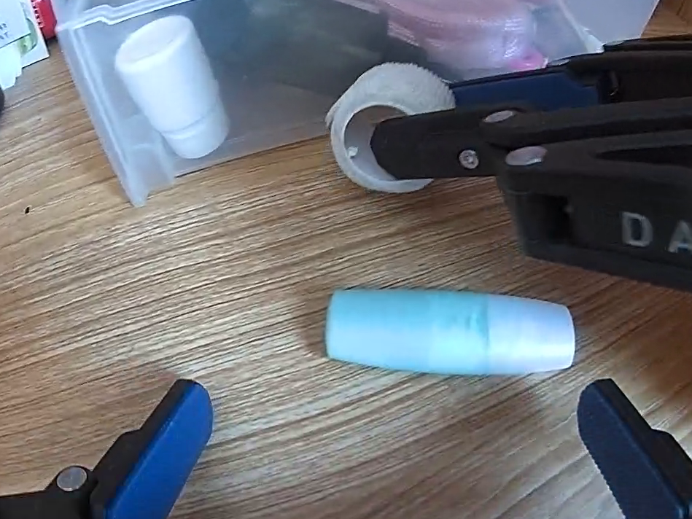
> How far is the light blue tube from where the picture was taken?
Looks like 119 mm.
> what depth is the white bottle at
Looks like 118 mm.
> gripper aperture needed for the light blue tube?
The light blue tube: about 24 mm.
